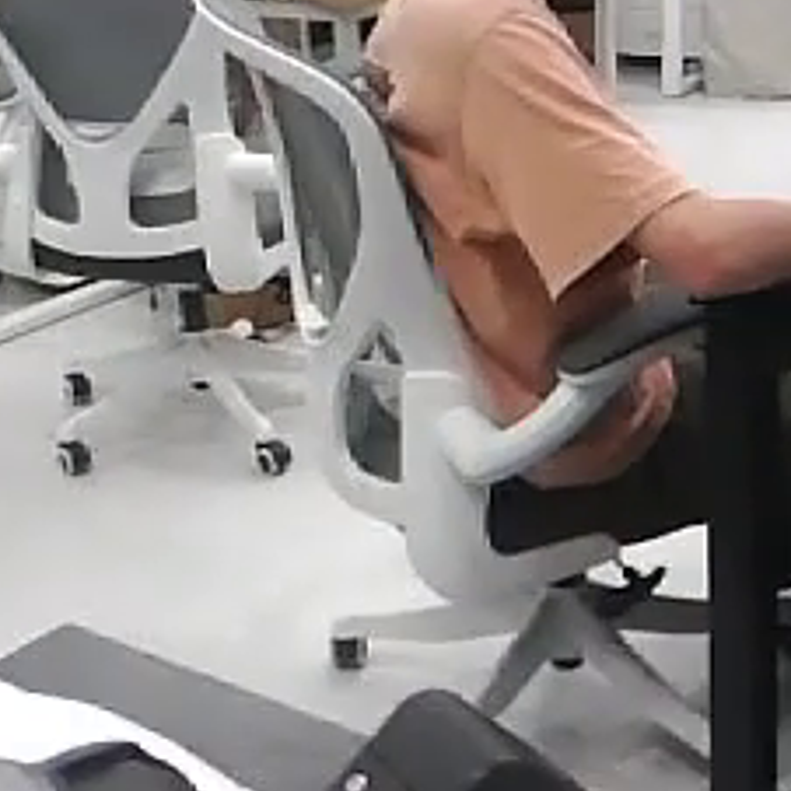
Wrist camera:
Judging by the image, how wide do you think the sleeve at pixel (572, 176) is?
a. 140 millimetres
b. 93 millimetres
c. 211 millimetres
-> a. 140 millimetres
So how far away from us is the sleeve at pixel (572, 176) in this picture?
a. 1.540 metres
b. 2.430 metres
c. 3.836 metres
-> a. 1.540 metres
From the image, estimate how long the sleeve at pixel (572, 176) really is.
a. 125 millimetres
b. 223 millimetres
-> b. 223 millimetres
